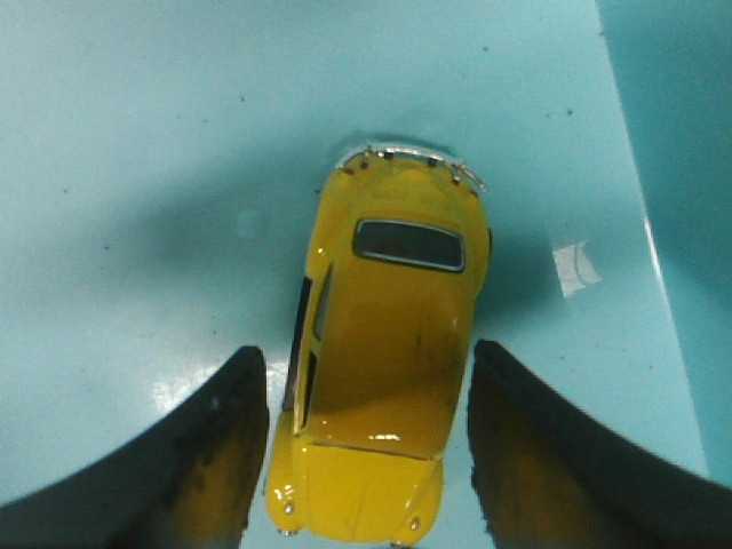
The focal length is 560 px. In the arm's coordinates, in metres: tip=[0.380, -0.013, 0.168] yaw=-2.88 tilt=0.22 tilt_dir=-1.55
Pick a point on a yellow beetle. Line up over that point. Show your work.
Yellow beetle: at (400, 251)
Where the gripper would land: (361, 391)
Gap right in the image: about 0.009 m
Gap up in the image: about 0.032 m
Image right, in the arm's axes = (cos(yaw), sin(yaw)) = (cos(-2.88), sin(-2.88)) = (-0.966, -0.259)
Image up, in the arm's axes = (-sin(yaw), cos(yaw)) = (0.259, -0.966)
Move = gap right * image right + gap up * image up = 0.009 * (-0.966, -0.259) + 0.032 * (0.259, -0.966) = (0.000, -0.033) m
Target = tip + move = (0.380, -0.013) + (0.000, -0.033) = (0.380, -0.046) m
Length of the move = sqrt(0.000^2 + (-0.033)^2) = 0.033 m
Lined up before moving (within 0.02 m)? 0.033 >= 0.02, so no
